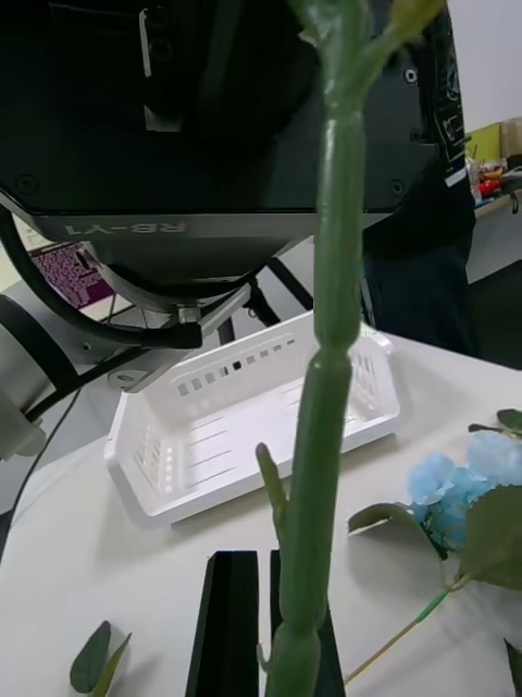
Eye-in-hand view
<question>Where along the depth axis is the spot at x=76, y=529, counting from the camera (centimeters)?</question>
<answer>58.6</answer>
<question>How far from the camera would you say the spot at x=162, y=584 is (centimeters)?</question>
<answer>44.8</answer>
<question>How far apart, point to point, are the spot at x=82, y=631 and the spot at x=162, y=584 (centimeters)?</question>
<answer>8.7</answer>
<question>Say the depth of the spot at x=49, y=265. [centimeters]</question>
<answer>169.1</answer>
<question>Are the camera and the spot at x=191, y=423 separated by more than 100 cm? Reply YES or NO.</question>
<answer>NO</answer>
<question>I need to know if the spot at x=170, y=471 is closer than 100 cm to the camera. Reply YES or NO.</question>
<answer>YES</answer>
